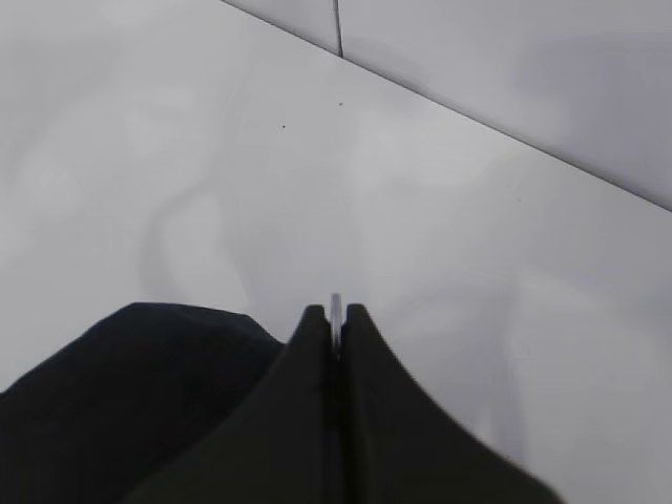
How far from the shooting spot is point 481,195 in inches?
14.11

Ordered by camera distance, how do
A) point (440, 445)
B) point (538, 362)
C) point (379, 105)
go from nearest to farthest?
point (440, 445) < point (538, 362) < point (379, 105)

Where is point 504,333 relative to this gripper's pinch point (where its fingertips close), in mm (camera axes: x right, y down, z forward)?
(99, 34, 184)

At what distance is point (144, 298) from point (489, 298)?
0.22 meters

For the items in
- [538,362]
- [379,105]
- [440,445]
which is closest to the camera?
[440,445]

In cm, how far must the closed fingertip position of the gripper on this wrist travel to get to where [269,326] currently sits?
21.1

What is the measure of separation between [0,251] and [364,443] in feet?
1.30

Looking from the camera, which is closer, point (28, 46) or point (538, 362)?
point (538, 362)

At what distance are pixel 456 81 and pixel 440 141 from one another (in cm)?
4.7

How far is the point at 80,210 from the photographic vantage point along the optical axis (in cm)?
38.4

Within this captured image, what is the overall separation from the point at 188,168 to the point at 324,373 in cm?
32.7

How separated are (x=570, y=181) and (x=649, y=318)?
10.3 centimetres

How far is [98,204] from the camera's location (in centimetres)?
38.5

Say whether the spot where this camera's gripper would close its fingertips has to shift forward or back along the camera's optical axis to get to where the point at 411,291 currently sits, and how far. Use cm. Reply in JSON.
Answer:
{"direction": "forward", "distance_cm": 20.3}

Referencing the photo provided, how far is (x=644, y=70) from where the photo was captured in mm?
291

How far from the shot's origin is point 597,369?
0.954 ft

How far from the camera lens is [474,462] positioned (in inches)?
2.49

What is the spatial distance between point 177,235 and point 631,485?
30.8cm

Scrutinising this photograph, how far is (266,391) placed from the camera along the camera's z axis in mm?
82

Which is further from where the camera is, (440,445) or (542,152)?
(542,152)

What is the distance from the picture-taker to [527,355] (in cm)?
29.8

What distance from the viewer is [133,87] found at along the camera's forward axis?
42.9 centimetres

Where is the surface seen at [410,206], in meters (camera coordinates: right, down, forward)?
(0.050, -0.019, 0.358)

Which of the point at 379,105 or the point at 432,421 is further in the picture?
the point at 379,105

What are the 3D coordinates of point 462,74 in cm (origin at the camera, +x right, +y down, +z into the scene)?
(9.1, -11.6, 37.8)

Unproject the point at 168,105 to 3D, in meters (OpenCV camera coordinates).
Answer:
(-0.137, -0.103, 0.417)

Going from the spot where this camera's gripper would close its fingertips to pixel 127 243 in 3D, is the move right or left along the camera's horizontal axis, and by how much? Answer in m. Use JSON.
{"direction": "left", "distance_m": 0.148}
